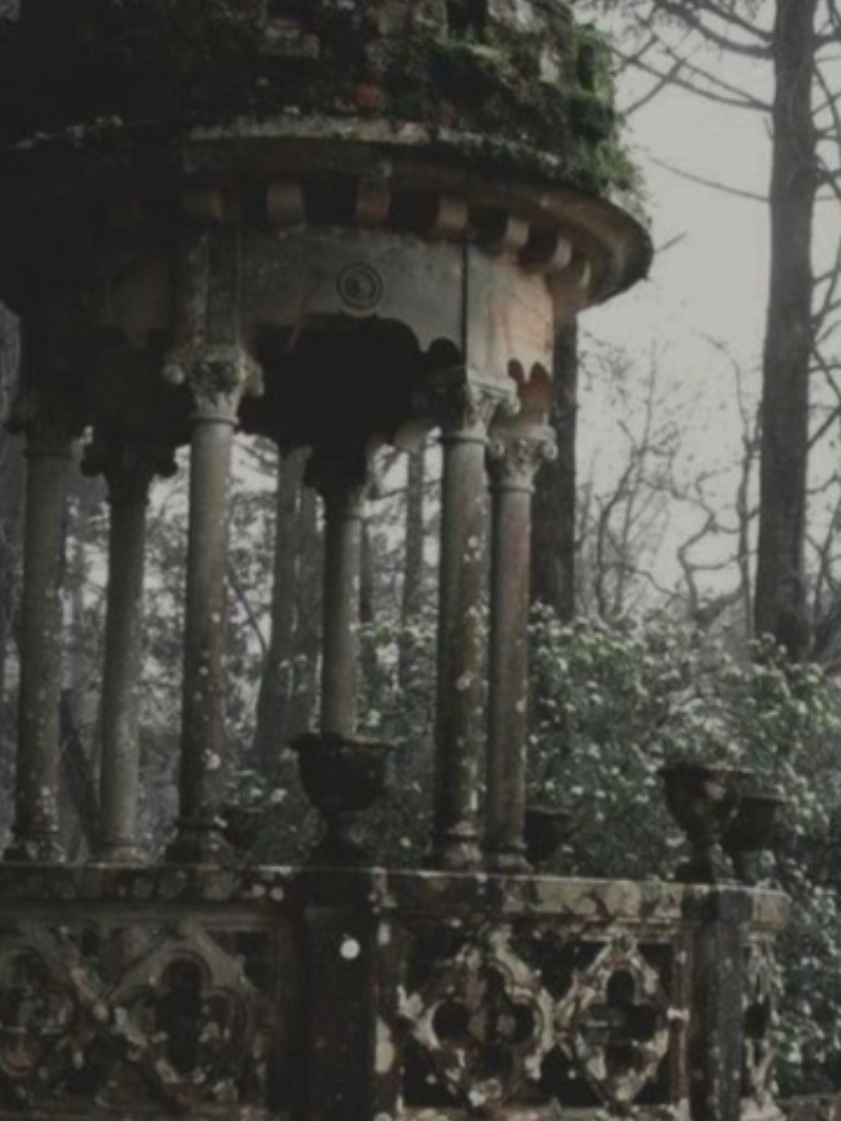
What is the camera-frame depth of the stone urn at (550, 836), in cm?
1068.0
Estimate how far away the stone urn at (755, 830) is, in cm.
866.4
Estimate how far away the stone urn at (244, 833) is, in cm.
1159.4
